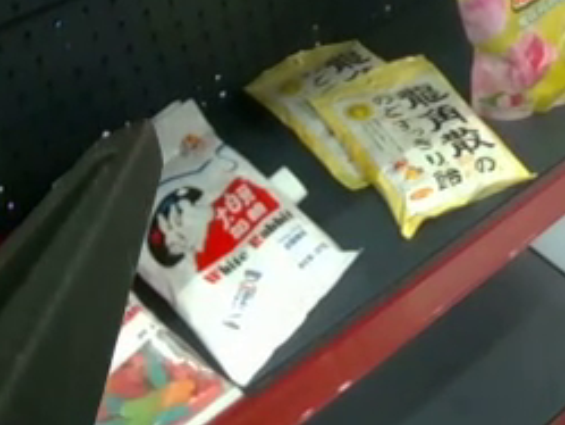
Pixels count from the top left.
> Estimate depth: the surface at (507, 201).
I'd estimate 612 millimeters.
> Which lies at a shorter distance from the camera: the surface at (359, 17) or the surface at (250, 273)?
The surface at (250, 273) sits closer.
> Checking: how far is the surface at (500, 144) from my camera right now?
639 millimeters.
